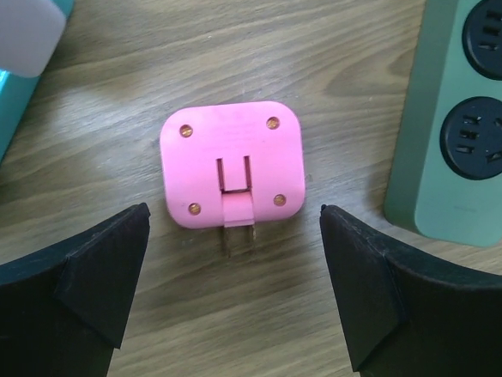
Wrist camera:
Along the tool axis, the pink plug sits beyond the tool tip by 0.6 inches.
